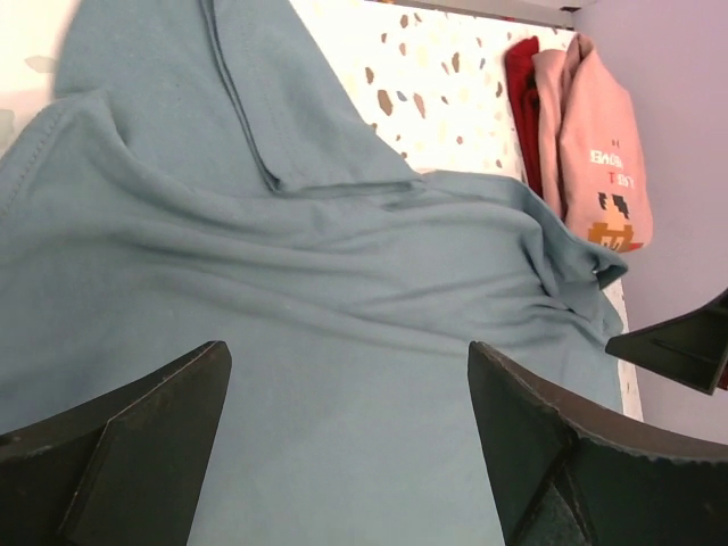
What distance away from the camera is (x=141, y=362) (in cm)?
19.3

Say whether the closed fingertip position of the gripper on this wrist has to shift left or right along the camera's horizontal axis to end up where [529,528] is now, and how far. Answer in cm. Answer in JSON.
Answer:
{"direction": "right", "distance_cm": 4.2}

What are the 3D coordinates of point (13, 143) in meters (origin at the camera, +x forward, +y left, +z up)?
(0.165, 0.135, 0.050)

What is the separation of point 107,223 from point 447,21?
1.065 feet

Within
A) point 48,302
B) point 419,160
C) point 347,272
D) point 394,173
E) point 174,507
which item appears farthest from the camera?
point 419,160

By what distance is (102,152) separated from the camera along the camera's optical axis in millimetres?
186

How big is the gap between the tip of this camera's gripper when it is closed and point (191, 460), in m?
0.056

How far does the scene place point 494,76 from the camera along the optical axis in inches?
16.81

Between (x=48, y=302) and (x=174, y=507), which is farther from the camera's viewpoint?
(x=48, y=302)

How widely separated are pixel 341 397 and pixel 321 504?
0.062 m

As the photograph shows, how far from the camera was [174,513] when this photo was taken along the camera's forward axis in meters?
0.105

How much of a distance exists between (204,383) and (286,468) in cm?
13.9

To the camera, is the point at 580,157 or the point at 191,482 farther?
the point at 580,157

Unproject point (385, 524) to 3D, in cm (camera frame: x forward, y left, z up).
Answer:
(29.2, -0.9, -16.5)

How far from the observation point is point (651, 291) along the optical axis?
0.705 metres

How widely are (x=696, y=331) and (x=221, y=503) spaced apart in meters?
0.352

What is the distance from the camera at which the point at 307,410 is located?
0.253 metres

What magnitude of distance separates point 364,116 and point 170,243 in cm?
15.9

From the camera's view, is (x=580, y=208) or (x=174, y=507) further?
(x=580, y=208)

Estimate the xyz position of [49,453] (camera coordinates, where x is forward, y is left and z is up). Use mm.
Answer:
(64, 47, -26)

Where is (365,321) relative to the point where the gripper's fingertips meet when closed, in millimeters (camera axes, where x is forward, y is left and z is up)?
(141, -4, -5)

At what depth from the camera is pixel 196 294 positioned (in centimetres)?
21.1

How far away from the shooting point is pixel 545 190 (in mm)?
448

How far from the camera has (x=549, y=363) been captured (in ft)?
1.577

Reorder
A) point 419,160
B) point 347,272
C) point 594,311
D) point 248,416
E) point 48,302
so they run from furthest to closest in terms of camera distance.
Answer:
point 594,311, point 419,160, point 347,272, point 248,416, point 48,302

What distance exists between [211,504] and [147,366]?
0.245 feet

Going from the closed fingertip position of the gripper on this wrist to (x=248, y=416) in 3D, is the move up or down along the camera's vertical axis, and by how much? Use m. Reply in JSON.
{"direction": "down", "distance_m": 0.048}
